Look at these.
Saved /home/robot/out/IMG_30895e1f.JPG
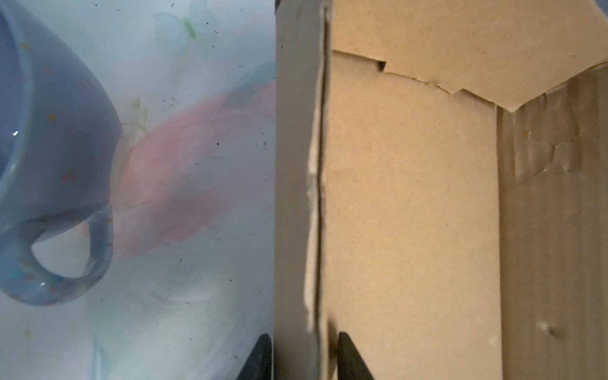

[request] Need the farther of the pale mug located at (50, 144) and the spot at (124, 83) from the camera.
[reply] spot at (124, 83)
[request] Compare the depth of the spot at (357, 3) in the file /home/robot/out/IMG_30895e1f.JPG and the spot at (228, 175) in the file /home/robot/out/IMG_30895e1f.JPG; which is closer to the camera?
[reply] spot at (357, 3) in the file /home/robot/out/IMG_30895e1f.JPG
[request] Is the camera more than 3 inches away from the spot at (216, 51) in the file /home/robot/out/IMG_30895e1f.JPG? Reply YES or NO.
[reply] YES.
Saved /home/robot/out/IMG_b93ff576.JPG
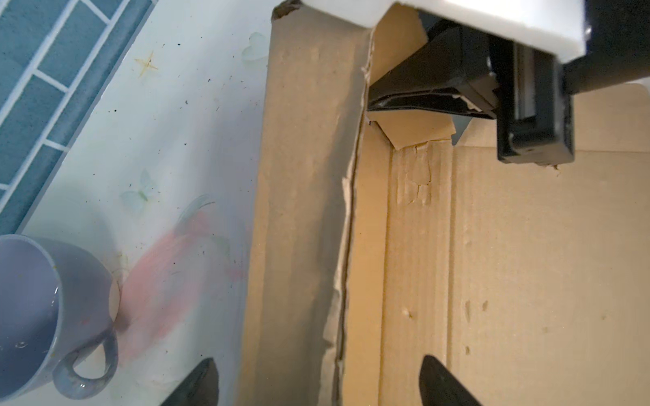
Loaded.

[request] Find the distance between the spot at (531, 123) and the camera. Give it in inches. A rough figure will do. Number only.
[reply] 4
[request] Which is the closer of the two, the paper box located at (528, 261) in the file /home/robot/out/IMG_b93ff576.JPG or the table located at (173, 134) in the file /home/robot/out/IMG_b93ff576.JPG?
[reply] paper box
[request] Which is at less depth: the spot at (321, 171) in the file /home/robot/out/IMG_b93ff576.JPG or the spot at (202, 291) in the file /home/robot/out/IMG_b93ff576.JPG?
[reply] spot at (321, 171) in the file /home/robot/out/IMG_b93ff576.JPG
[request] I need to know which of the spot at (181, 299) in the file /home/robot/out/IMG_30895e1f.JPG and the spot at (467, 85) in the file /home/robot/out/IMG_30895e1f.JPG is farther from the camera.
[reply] spot at (181, 299) in the file /home/robot/out/IMG_30895e1f.JPG
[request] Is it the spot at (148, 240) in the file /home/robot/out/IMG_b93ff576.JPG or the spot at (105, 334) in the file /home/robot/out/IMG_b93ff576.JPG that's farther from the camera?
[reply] spot at (148, 240) in the file /home/robot/out/IMG_b93ff576.JPG
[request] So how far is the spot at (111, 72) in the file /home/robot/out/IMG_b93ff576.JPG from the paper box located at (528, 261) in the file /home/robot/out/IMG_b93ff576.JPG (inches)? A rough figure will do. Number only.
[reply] 19
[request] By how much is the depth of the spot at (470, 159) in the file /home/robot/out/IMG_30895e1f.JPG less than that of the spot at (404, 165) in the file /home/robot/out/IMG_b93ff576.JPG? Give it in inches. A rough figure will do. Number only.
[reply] 4
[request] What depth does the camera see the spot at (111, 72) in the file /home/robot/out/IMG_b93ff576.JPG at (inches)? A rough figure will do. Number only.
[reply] 14
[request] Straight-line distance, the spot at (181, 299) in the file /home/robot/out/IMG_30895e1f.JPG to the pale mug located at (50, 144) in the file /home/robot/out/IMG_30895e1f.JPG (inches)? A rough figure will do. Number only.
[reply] 4
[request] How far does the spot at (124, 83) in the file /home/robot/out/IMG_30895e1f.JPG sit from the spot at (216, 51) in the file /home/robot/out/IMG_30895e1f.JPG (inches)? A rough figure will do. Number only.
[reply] 3
